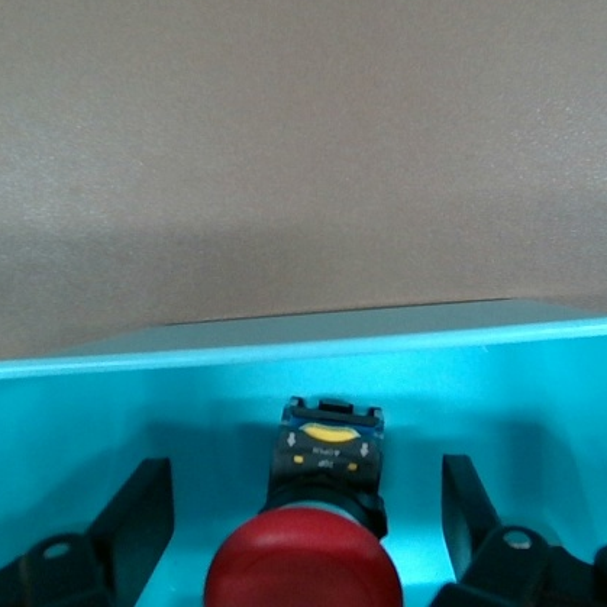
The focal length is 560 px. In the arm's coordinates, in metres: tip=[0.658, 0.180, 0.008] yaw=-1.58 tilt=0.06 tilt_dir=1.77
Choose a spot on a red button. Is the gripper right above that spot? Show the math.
Red button: pixel (304, 571)
Spot straight below the gripper: (313, 456)
Offset right in the picture ~ 0.008 m
Offset up in the picture ~ 0.012 m (measured parallel to the ground, though from here the point appears below the landing spot)
Picture right, in the arm's axes = (cos(yaw), sin(yaw)) = (cos(-1.58), sin(-1.58)) = (-0.009, -1.000)
Picture up, in the arm's axes = (-sin(yaw), cos(yaw)) = (1.000, -0.009)
Move = offset right * picture right + offset up * picture up = 0.008 * (-0.009, -1.000) + 0.012 * (1.000, -0.009) = (0.012, -0.008) m
Goal = tip + move = (0.658, 0.180) + (0.012, -0.008) = (0.670, 0.172) m
Length of the move = sqrt(0.012**2 + (-0.008)**2) = 0.014 m
Lined up (within 0.02 m)? 0.014 < 0.02, so yes
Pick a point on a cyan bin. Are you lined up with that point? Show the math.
Cyan bin: pixel (600, 390)
Spot straight below the gripper: (313, 456)
Offset right in the picture ~ 0.075 m
Offset up in the picture ~ 0.034 m
Picture right, in the arm's axes = (cos(yaw), sin(yaw)) = (cos(-1.58), sin(-1.58)) = (-0.009, -1.000)
Picture up, in the arm's axes = (-sin(yaw), cos(yaw)) = (1.000, -0.009)
Move = offset right * picture right + offset up * picture up = 0.075 * (-0.009, -1.000) + 0.034 * (1.000, -0.009) = (0.033, -0.075) m
Goal = tip + move = (0.658, 0.180) + (0.033, -0.075) = (0.691, 0.105) m
Length of the move = sqrt(0.033**2 + (-0.075)**2) = 0.082 m
Lined up (within 0.02 m)? 0.082 >= 0.02, so no
